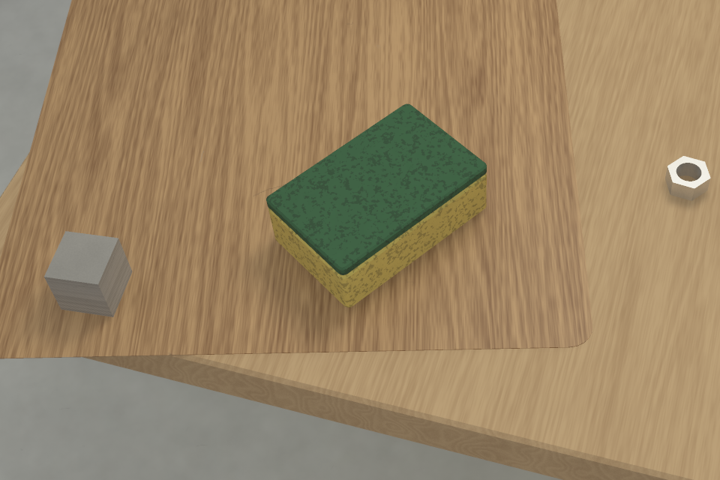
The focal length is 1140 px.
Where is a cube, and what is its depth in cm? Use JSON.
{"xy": [88, 274], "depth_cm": 54.8}
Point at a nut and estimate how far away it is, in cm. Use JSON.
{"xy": [691, 170], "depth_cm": 58.6}
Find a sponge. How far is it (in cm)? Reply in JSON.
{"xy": [378, 203], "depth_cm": 55.2}
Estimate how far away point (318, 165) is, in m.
0.570
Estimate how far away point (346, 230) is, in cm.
54.3
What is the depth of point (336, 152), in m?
0.575
